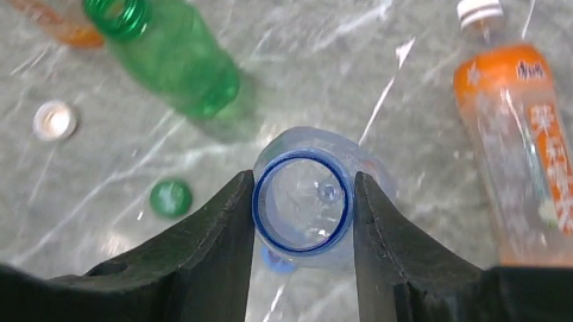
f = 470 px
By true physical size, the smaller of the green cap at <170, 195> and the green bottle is the green cap.
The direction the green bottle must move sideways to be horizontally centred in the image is right.
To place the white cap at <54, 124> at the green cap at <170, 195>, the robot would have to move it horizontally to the right in the image.
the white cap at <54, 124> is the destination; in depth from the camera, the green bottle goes farther
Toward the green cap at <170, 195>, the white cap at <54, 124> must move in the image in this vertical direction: down.
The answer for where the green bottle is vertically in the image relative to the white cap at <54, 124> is up.
